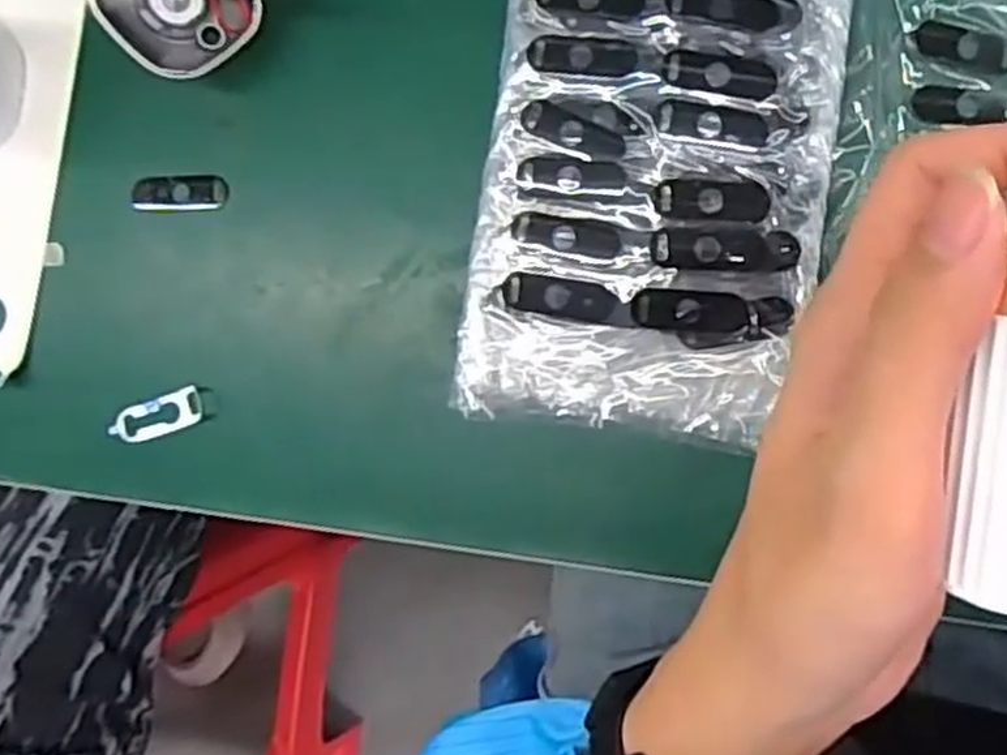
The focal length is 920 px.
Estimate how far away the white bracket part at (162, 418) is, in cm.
37.3
